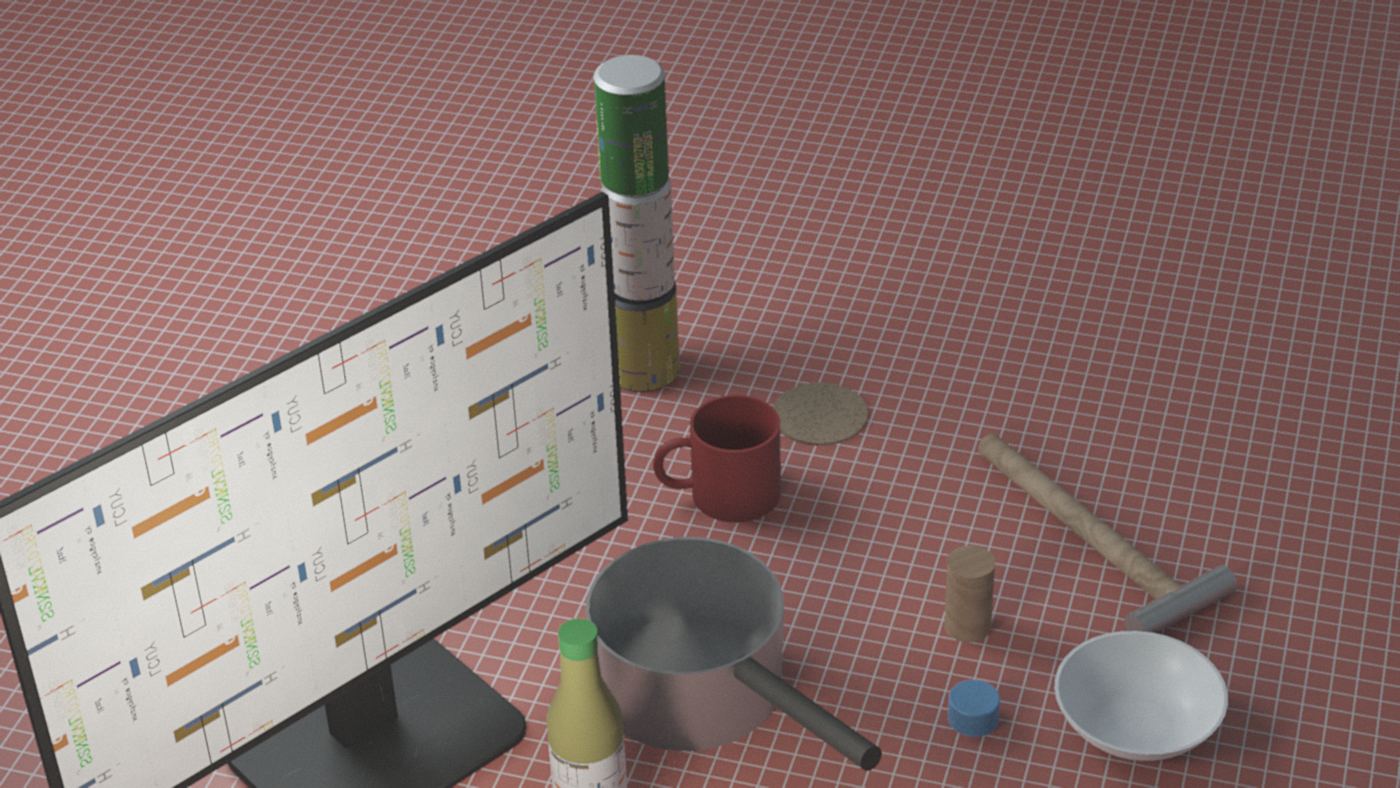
(1) Quick one: depth of the mug at pixel (730, 458) (m)?
Solution: 2.31 meters.
(2) Depth of the spot at (958, 618) from the viewer (m)?
Solution: 2.21 meters.
(3) Between the monitor at pixel (326, 538) and the spot at (577, 179), how much farther out is the latter (m)?
Solution: 0.84 meters.
